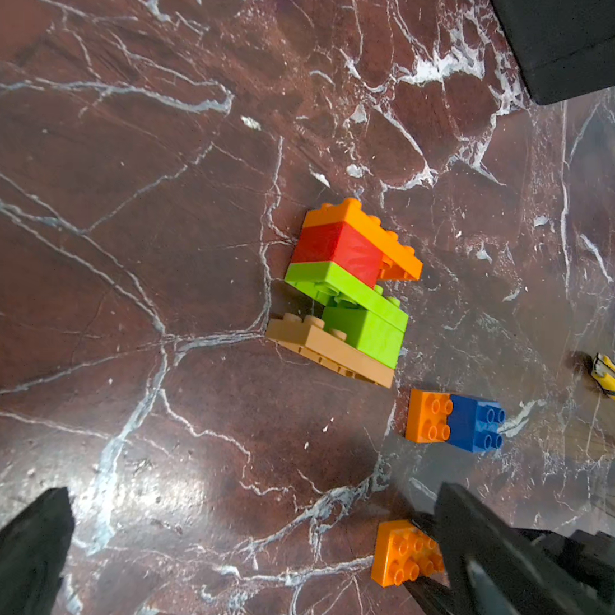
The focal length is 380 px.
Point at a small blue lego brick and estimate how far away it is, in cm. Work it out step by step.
Position in the image: (475, 419)
Opposite edges: (447, 420), (499, 428)
Apparent size = √((499 - 447)² + (428 - 420)²) = 53 px
Physical size ≈ 3.8 cm
Depth = focal length × physical size / apparent size = 380 × 3.8 / 53 = 27.2 cm
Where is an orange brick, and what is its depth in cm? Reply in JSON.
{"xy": [408, 554], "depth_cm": 24.2}
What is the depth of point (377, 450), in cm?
23.9
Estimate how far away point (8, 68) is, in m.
0.13
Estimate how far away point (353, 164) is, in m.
0.22
